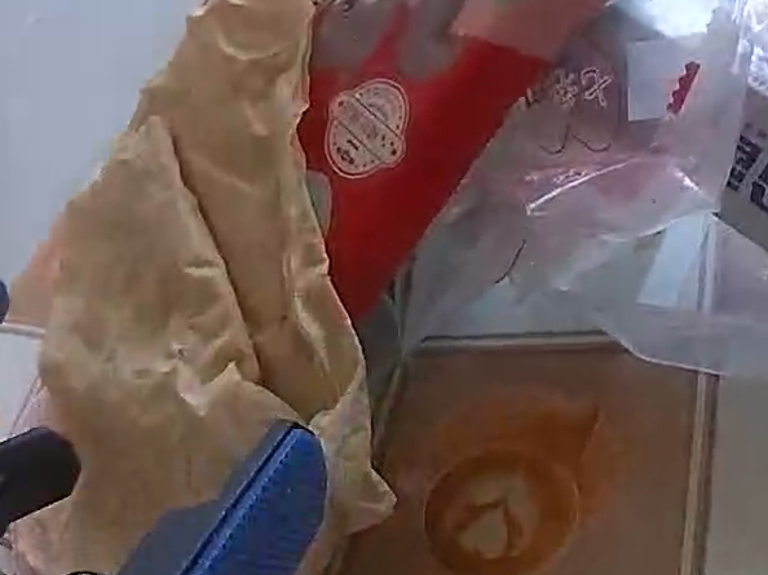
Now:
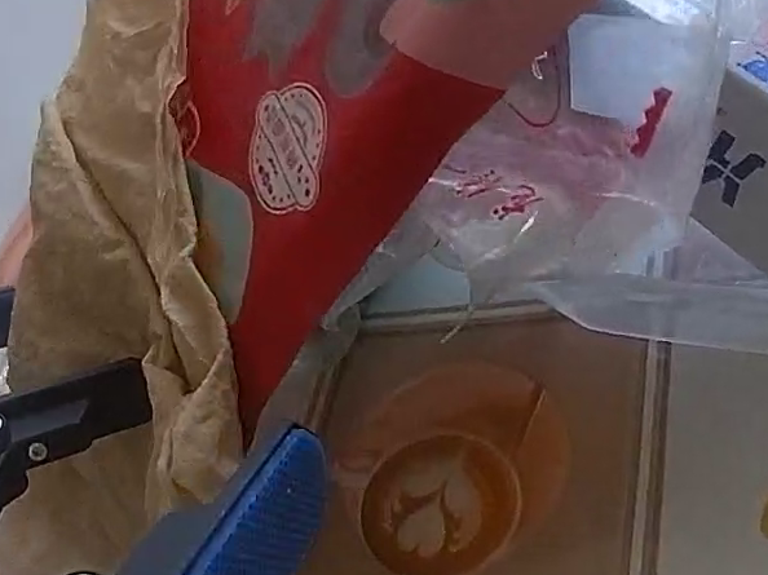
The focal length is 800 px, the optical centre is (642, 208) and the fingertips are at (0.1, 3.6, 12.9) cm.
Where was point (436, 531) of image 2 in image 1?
[498, 536]
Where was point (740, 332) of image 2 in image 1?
out of view
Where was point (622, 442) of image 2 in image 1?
[673, 462]
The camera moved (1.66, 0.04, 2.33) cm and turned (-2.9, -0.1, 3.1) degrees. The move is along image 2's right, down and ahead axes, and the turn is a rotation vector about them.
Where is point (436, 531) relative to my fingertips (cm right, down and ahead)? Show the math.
Same point in image 1: (498, 536)
Lens distortion: too large to triangulate
Estimated depth: about 17.9 cm
Right of the camera: about -5.0 cm
Down from the camera: about 7.9 cm
From the fingertips = (right, down, depth) - fingertips = (-5.0, 7.9, 17.9) - (0.1, 3.6, 12.9) = (-5.1, 4.3, 5.0) cm
Would the fingertips close on that exact spot? no
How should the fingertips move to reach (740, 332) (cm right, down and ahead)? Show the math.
Same point in image 1: out of view, so can't triangulate
Estimated depth: about 19.1 cm
Right of the camera = (x - centre x) * depth / focal length = (740 - 642) * 19.1 / 800 = 2.3 cm
Down from the camera = (y - centre y) * depth / focal length = (332 - 208) * 19.1 / 800 = 3.0 cm
From the fingertips = (right, down, depth) - fingertips = (2.3, 3.0, 19.1) - (0.1, 3.6, 12.9) = (2.2, -0.6, 6.2) cm
Would the fingertips close on that exact spot? no
